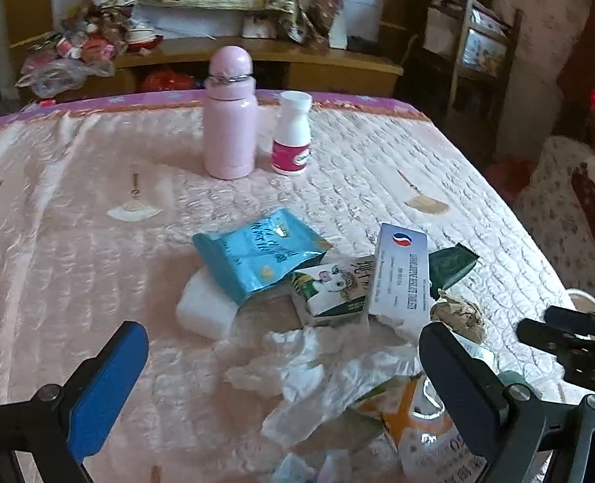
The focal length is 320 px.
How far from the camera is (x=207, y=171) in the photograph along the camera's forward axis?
40.1 cm

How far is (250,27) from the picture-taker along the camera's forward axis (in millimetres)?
1301

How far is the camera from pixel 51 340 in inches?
8.24

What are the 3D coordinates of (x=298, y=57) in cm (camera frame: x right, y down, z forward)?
(1.2, -79.3, 121.7)

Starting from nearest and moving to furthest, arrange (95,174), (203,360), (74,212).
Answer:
(203,360) < (74,212) < (95,174)

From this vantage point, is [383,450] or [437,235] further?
[437,235]

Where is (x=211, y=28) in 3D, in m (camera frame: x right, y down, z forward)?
(-0.412, -1.053, 1.286)

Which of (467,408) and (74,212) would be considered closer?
(467,408)

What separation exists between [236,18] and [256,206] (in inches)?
55.62

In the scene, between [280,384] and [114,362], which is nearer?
[114,362]

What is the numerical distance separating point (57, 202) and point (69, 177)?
2.34 inches

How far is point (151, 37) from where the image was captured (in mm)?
1101

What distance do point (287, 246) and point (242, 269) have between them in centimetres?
6.7

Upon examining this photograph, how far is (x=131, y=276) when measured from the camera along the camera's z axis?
27.4 cm

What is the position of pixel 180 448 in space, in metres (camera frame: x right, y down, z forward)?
(-0.079, 0.145, 0.177)

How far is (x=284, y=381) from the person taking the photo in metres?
0.190

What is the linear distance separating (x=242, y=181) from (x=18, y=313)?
0.309 meters

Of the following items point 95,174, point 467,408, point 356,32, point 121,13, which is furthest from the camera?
point 356,32

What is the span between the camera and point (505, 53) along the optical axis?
1.104 meters

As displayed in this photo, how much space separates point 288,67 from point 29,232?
4.056ft

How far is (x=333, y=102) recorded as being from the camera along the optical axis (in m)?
0.649

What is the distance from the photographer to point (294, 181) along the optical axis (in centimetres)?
41.3

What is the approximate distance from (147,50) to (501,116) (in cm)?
170.5
